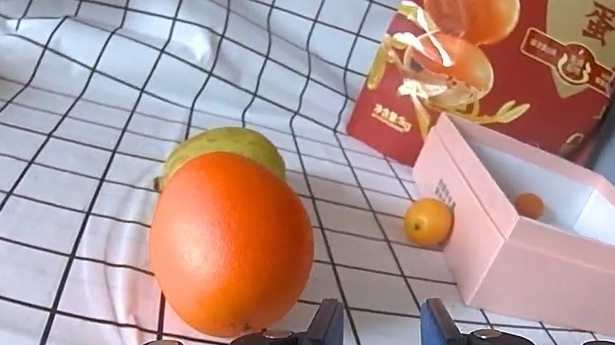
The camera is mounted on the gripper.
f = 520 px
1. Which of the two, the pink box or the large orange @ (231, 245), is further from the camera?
pink box
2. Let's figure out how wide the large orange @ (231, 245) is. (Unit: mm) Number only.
69
